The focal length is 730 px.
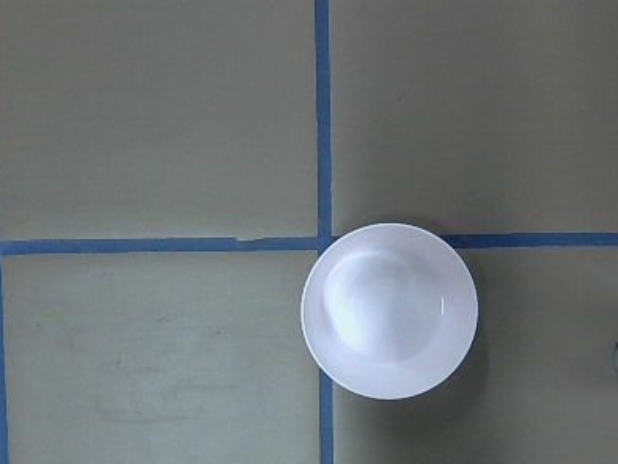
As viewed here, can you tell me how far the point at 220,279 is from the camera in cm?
53.8

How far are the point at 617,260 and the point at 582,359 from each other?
3.05 inches

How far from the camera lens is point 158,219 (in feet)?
1.772

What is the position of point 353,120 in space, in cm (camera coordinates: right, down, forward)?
(3.2, -8.0, 53.5)

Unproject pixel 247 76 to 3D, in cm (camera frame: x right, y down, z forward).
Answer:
(-4.4, -11.1, 53.8)

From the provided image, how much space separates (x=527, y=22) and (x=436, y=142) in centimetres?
10.7

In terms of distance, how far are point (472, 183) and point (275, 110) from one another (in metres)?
0.152

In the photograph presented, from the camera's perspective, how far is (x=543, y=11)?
0.530 meters

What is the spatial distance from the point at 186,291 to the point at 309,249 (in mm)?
95

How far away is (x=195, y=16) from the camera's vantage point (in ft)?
1.769

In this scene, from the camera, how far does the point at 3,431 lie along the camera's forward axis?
54.4cm

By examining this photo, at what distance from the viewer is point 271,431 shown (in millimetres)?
536

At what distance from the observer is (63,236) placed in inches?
21.36

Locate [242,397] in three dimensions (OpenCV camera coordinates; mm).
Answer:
(-49, 123, 537)

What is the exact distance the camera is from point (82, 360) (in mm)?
542

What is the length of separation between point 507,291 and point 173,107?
0.277 m

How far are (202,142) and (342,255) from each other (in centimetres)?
13.1

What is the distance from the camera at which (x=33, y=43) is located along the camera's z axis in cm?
54.4
